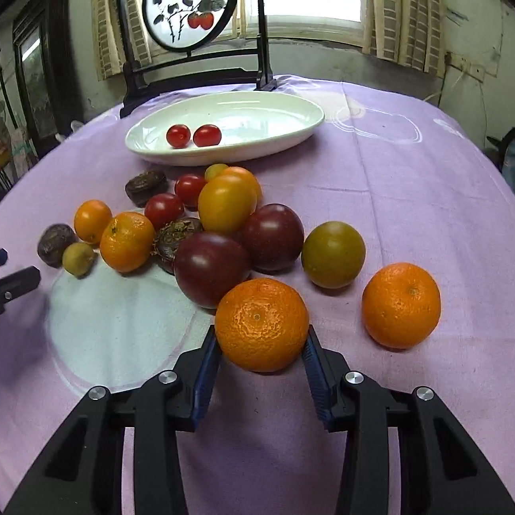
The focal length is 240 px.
Q1. If the wrist camera were aimed at the large orange at x=261, y=319, which way should it pan to aim at the big orange mandarin at x=129, y=235, left or right?
A1. Left.

Q2. If the big orange mandarin at x=129, y=235 tows the large orange at x=261, y=319 behind it, which way is the pair heading in the image, right or left?
A2. Left.

